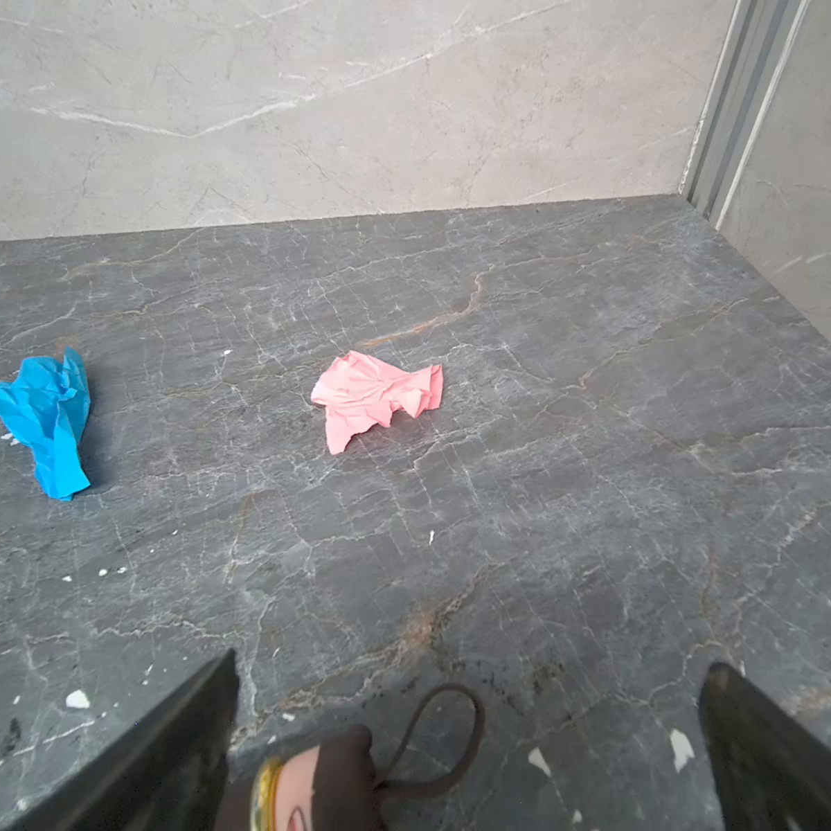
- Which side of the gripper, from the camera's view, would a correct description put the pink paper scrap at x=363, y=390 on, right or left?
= left
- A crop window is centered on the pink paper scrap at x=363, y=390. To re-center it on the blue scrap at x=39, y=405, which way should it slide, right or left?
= left
